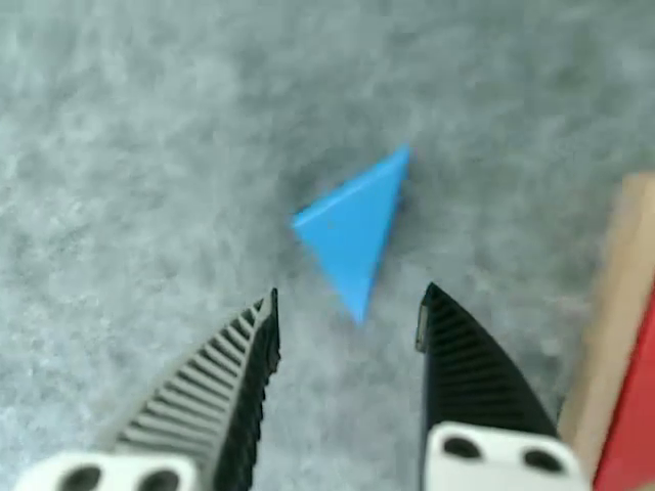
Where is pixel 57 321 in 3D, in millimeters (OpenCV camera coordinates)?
(-80, 22, 138)

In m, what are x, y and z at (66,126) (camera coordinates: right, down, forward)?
(-0.067, -0.032, 0.121)

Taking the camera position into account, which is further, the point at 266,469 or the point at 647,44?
the point at 266,469

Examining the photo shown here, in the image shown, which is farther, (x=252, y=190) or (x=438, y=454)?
(x=252, y=190)

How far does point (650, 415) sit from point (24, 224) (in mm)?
189

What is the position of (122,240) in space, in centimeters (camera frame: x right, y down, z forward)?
(-5.7, -0.2, 13.0)

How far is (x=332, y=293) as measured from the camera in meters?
0.13

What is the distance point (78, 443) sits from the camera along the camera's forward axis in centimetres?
15.2

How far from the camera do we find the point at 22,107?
0.12 meters

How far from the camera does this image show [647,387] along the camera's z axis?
0.439 feet

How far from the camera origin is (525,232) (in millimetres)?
128

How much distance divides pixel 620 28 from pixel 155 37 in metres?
0.11

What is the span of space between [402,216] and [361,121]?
0.092 feet

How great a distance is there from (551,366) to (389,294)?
55mm

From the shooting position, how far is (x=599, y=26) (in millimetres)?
112

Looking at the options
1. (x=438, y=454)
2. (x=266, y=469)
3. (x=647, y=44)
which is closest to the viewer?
(x=438, y=454)

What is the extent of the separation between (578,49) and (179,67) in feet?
0.32

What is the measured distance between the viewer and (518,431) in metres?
0.08

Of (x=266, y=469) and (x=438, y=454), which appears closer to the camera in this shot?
(x=438, y=454)

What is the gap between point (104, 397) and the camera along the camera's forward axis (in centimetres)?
14.6

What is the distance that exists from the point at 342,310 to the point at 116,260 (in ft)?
0.22

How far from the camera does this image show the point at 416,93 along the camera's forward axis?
0.12m

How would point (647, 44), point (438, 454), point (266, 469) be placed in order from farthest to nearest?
point (266, 469)
point (647, 44)
point (438, 454)
